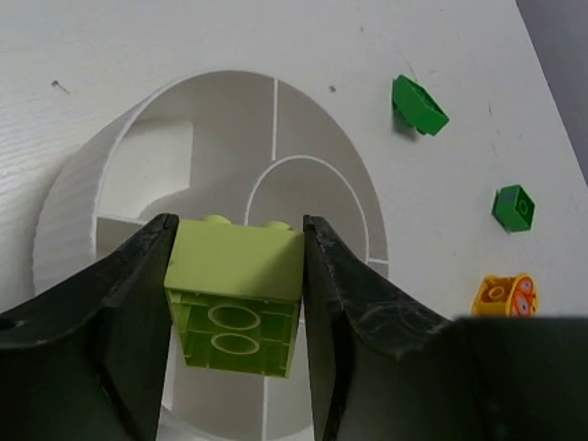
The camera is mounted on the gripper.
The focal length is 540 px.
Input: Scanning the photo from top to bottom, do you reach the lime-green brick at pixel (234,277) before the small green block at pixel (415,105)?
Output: no
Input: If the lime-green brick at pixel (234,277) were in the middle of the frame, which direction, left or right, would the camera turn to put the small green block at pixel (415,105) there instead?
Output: right
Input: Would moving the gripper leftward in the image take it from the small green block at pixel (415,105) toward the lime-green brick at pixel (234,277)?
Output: yes
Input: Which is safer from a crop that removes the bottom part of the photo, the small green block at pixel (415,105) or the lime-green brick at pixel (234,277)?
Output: the small green block
